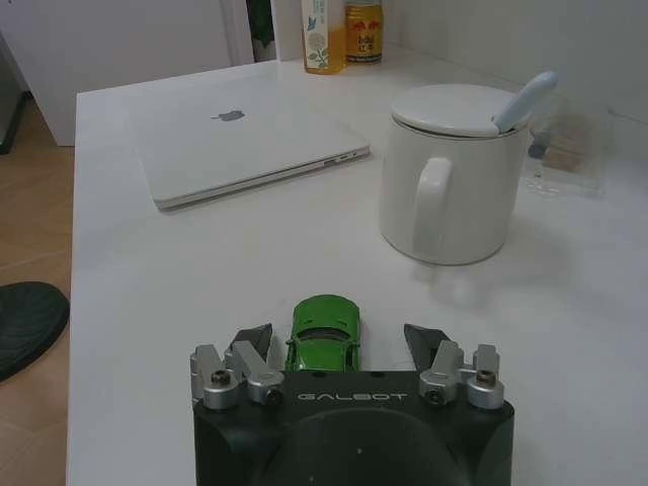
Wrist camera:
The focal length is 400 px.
Please tell me the depth of the spot at (407,23) as seen from the camera.
A) 727mm B) 1357mm
A

What depth does the camera see the spot at (158,383) at?
A) 112mm B) 209mm C) 61mm
B

Let me check the distance from the spot at (183,403) to the spot at (158,383).
A) 39mm B) 21mm
B

Would you say the spot at (183,403) is behind the spot at (433,50), depth-wise, from the camera's view?
A) No B) Yes
A

Find the depth of the spot at (282,107).
A) 978mm B) 491mm
B

I want to know how far the spot at (38,246) is from the camera.
A) 1009mm B) 2594mm C) 629mm D) 1618mm
D

Can you measure the spot at (38,246) to the spot at (407,23)?
A) 3581mm B) 1642mm
B

Distance from camera to the spot at (92,442): does it exceed 100mm?
A) No B) Yes
B

